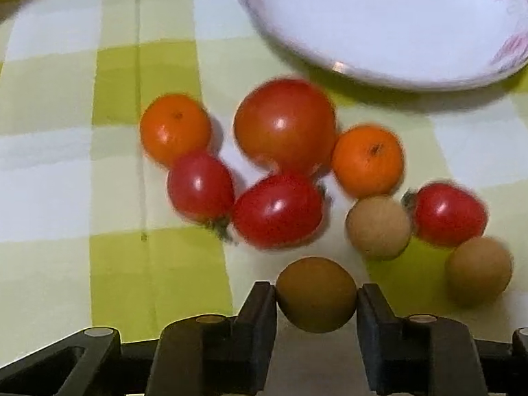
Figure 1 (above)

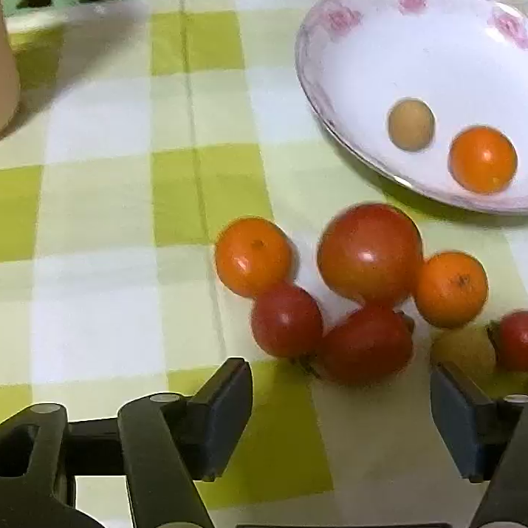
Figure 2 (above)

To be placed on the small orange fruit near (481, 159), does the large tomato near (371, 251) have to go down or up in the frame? Up.
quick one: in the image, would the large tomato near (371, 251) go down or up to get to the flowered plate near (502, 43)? Up.
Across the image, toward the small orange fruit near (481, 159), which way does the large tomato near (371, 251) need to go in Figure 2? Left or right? Right.
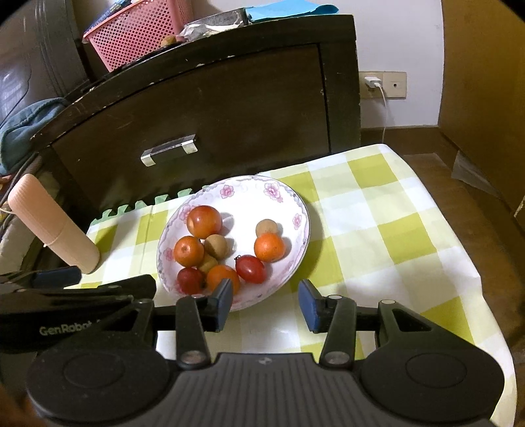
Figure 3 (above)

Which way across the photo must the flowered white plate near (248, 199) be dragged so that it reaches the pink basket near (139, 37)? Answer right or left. Left.
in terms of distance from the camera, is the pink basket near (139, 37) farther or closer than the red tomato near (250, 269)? Farther.
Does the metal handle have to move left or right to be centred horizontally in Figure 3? Right.
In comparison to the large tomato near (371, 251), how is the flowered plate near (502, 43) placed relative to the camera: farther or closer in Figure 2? Farther.
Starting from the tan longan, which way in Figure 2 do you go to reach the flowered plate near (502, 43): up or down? Up.
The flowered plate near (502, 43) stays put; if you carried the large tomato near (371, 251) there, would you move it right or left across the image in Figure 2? Right.
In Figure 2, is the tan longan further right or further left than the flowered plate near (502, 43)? Left.
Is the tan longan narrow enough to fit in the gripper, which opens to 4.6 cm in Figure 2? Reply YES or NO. YES.
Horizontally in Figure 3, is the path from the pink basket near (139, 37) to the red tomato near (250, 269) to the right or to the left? Right.
